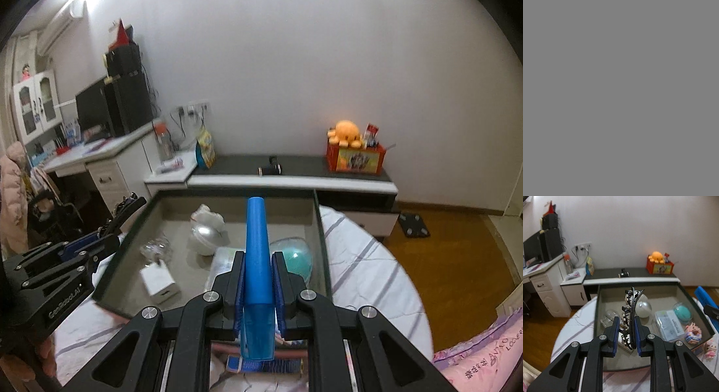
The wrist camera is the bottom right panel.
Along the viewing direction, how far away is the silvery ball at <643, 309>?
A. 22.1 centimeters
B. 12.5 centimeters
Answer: A
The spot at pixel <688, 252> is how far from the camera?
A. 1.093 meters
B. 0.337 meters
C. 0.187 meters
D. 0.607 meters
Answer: A
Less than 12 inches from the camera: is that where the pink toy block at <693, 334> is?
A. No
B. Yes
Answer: B
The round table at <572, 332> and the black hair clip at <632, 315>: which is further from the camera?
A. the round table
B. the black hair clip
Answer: A
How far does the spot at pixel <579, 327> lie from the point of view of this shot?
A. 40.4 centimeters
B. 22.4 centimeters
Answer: B
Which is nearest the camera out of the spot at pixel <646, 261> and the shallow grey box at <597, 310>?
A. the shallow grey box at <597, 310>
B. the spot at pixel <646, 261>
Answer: A
